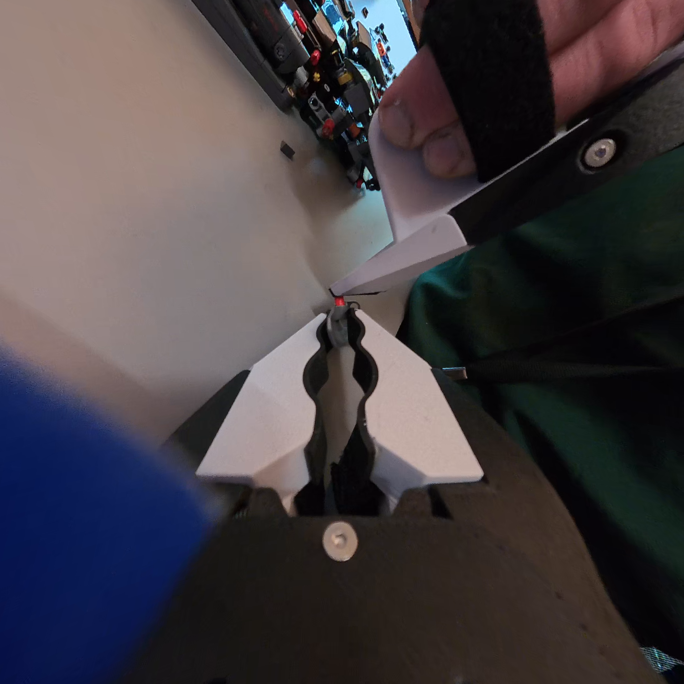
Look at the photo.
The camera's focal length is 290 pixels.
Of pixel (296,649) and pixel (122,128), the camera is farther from pixel (122,128).
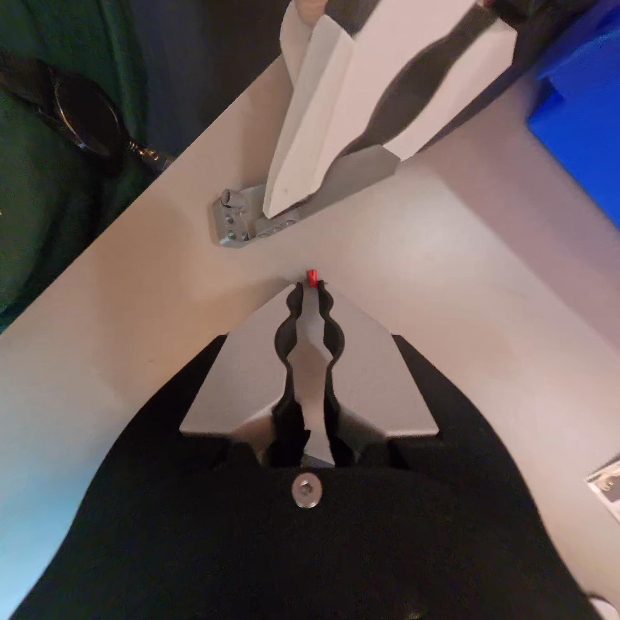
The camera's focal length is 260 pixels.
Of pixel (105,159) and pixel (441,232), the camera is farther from pixel (441,232).
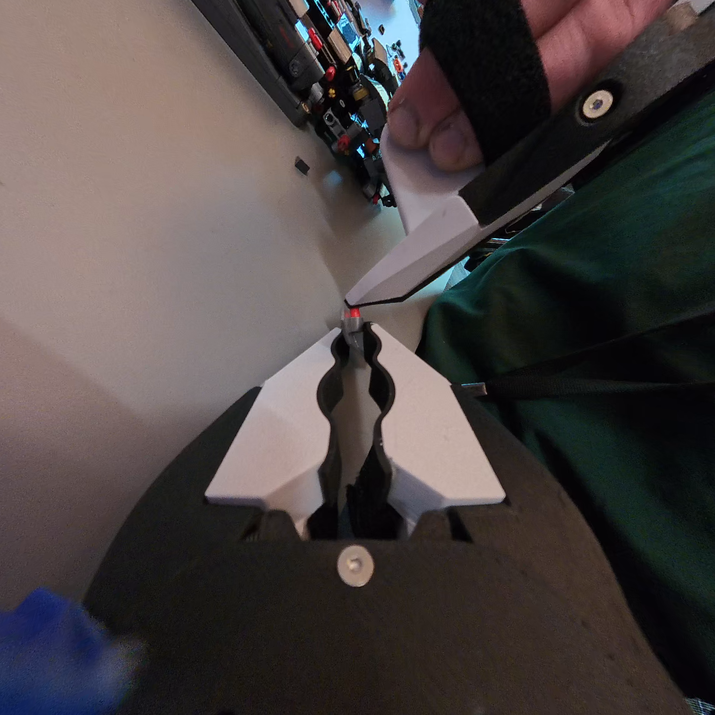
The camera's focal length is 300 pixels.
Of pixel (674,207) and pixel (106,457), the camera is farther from pixel (674,207).
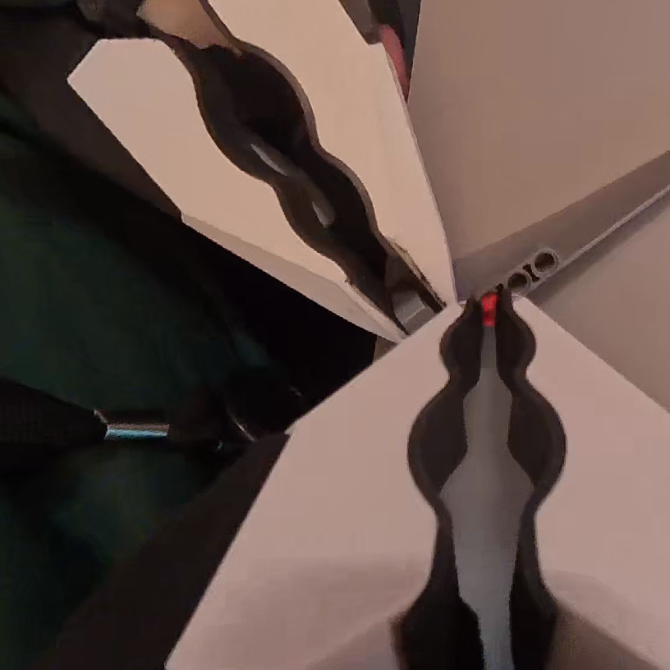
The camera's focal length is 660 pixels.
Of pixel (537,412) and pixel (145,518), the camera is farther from pixel (145,518).
